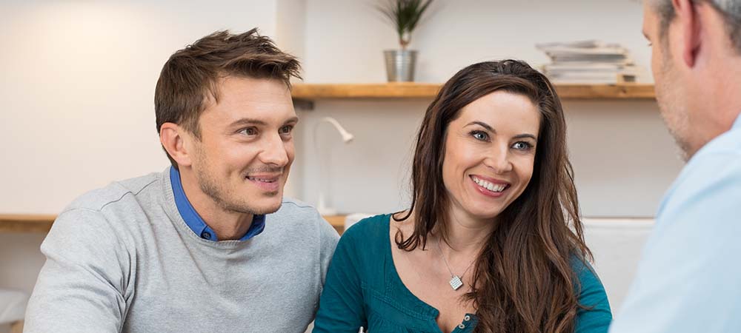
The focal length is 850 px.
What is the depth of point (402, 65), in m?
3.45
